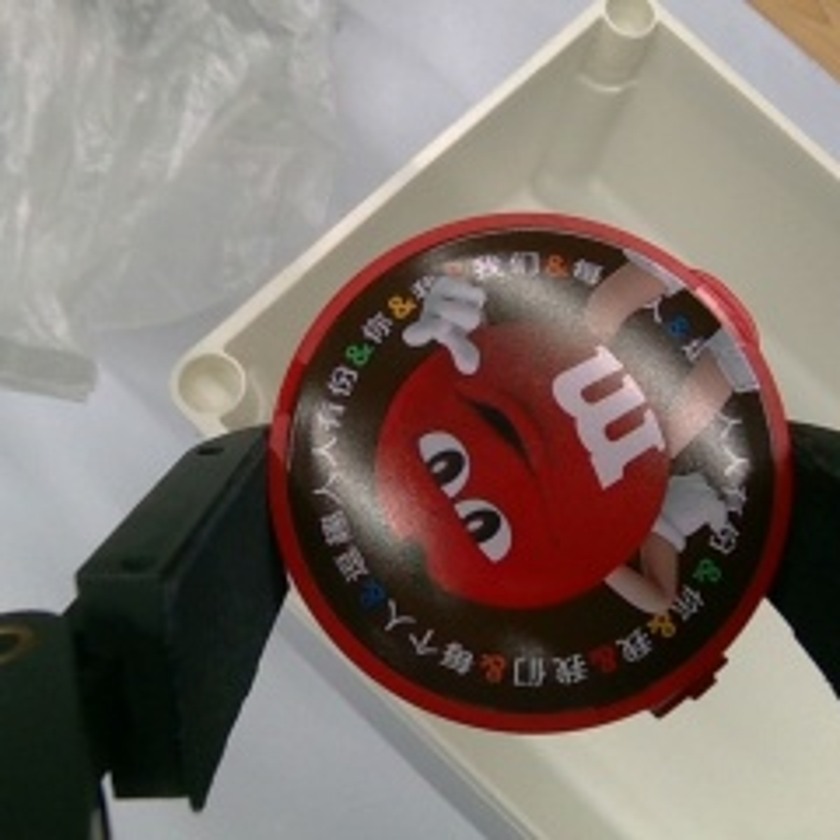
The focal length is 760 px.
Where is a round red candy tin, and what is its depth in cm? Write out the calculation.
Pixel: (530, 467)
Endpoints: (271, 472), (789, 472)
Span in the image = 789 − 271 = 518 px
Real span ≈ 6.0 cm
Depth = focal length × real span / span in the image = 760 × 6.0 / 518 = 8.8 cm
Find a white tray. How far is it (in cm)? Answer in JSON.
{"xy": [624, 134], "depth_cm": 28.2}
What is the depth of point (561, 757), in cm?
26.3
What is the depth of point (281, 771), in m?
0.25
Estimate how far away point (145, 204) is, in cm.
28.5
